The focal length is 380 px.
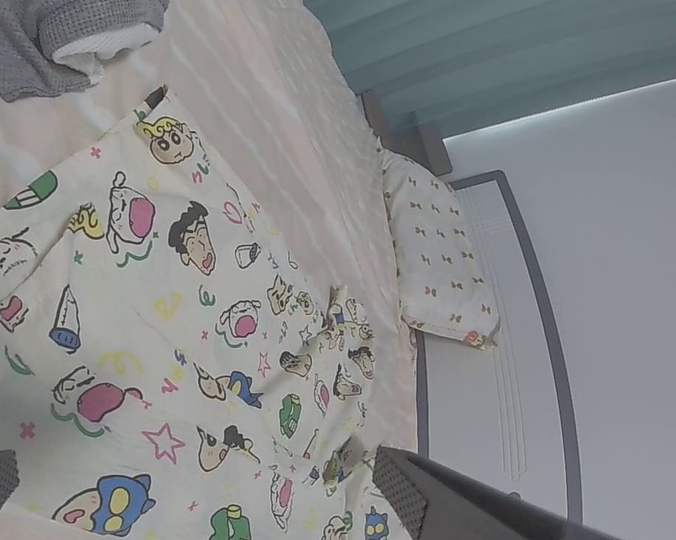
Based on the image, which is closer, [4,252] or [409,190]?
[4,252]

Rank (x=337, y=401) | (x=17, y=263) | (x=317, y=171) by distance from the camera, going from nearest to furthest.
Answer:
(x=17, y=263) < (x=337, y=401) < (x=317, y=171)

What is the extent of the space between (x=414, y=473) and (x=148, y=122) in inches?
10.00

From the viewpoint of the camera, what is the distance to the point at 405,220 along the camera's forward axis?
1233 mm

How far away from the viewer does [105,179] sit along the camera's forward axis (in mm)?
201

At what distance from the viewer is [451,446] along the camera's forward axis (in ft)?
3.632

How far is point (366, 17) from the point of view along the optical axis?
136.0cm

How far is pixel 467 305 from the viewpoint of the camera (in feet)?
3.926

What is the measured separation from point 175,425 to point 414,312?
37.15 inches

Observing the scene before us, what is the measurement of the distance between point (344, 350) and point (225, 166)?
0.325 m

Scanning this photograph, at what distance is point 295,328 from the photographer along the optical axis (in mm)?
431

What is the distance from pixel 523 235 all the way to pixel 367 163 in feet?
2.344

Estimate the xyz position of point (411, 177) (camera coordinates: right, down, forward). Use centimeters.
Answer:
(26.5, -31.6, 136.7)

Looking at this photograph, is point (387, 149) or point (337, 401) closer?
point (337, 401)

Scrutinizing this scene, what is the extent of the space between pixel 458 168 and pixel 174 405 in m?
1.742

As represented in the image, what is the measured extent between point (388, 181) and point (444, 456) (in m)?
0.880

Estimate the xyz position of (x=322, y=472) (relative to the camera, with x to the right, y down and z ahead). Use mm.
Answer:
(-5, 237, 428)

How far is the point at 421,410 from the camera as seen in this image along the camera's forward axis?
1184mm

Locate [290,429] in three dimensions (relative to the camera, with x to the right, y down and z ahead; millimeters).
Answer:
(-42, 168, 386)

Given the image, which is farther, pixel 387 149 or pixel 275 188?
pixel 387 149

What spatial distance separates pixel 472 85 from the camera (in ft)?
5.409

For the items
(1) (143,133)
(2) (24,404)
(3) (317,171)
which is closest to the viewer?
(2) (24,404)

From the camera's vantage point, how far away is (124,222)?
0.672 ft
